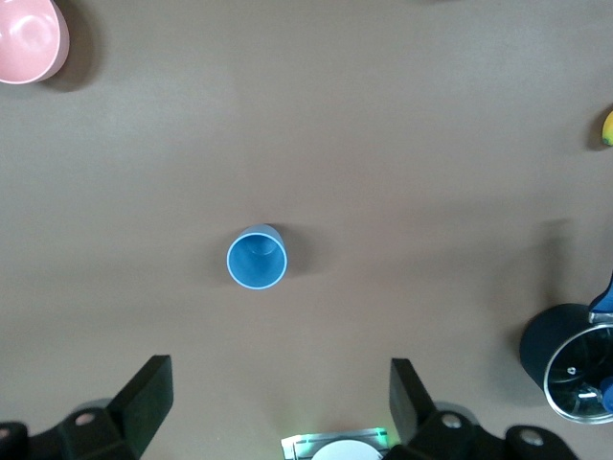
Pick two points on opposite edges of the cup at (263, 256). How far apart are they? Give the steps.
True size ~ 8.8 cm
Edges: (227, 256), (286, 256)
Apparent size = 286 - 227 = 59 px
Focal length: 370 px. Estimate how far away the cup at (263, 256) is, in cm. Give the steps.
Depth = focal length * true size / apparent size = 370 * 8.8 / 59 = 55.2 cm
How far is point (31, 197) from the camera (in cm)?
57.7
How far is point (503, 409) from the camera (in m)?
0.675
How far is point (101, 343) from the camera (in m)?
0.643
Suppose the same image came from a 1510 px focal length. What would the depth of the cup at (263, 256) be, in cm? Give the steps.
Depth = focal length * true size / apparent size = 1510 * 8.8 / 59 = 225.2 cm
